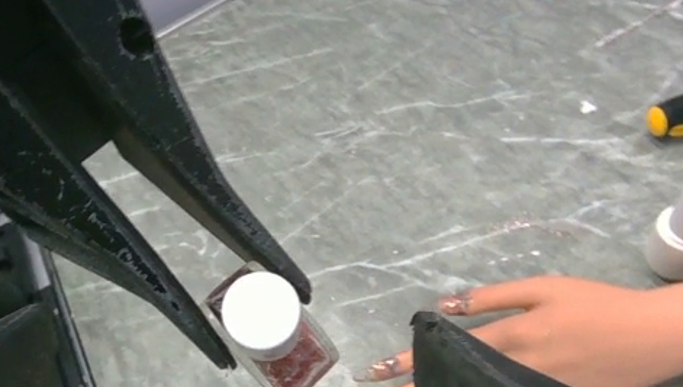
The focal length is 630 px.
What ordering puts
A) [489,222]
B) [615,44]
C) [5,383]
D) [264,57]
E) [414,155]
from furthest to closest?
[264,57], [615,44], [414,155], [489,222], [5,383]

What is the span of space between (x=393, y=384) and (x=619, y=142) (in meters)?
0.249

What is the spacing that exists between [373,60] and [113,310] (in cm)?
31.7

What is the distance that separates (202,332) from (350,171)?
37.0cm

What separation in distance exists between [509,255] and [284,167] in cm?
19.3

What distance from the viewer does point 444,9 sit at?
24.05 inches

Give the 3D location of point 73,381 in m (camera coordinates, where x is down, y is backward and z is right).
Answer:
(0.142, -0.443, -0.202)

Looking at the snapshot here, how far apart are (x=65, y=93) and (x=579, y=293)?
32.5 cm

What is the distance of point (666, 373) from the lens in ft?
1.208

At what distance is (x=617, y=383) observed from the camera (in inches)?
14.49

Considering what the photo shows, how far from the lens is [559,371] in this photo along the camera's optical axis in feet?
1.212

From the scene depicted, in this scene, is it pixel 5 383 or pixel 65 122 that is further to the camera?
pixel 65 122

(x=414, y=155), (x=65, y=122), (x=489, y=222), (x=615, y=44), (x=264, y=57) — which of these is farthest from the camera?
(x=264, y=57)

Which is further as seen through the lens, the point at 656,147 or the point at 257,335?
the point at 656,147

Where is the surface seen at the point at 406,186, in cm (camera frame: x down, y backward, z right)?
(-0.5, -50.5, 4.9)

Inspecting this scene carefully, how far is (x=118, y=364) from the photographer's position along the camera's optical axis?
45.1 centimetres

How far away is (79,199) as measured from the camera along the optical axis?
135mm

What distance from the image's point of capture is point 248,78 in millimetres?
601

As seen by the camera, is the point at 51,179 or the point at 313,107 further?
the point at 313,107

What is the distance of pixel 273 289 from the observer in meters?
0.146

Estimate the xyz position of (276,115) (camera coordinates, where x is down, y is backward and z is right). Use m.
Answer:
(-0.069, -0.569, -0.060)

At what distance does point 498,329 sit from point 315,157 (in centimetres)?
22.2

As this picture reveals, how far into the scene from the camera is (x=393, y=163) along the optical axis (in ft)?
1.702
